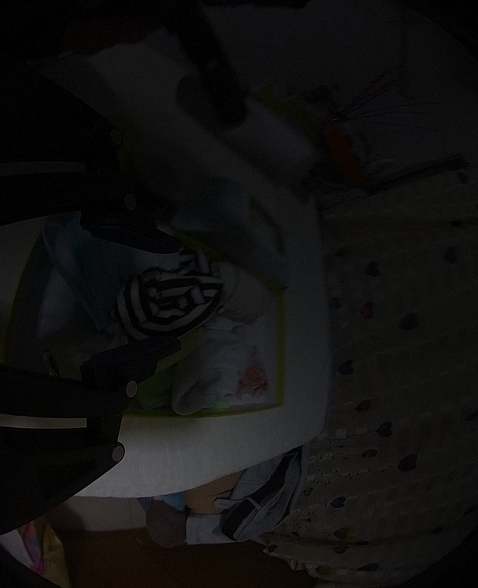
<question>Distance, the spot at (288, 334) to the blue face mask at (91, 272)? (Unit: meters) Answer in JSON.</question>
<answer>{"answer_m": 0.308}</answer>
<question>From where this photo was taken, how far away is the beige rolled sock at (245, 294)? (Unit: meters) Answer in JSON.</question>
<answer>{"answer_m": 0.222}</answer>
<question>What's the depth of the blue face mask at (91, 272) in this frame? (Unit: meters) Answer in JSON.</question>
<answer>{"answer_m": 0.117}</answer>
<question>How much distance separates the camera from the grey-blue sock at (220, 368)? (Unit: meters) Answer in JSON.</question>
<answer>{"answer_m": 0.168}</answer>
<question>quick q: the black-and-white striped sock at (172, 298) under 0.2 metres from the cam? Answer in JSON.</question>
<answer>{"answer": true}</answer>
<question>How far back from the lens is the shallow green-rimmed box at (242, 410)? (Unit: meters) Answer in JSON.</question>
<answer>{"answer_m": 0.210}</answer>
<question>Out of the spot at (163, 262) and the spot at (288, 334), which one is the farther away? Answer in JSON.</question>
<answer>{"answer": "spot at (288, 334)"}</answer>
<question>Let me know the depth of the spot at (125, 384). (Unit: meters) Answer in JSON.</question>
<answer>{"answer_m": 0.071}</answer>
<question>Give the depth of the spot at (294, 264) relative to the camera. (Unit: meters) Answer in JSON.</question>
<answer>{"answer_m": 0.430}</answer>
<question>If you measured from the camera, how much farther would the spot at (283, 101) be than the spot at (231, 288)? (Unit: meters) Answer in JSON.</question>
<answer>{"answer_m": 0.313}</answer>
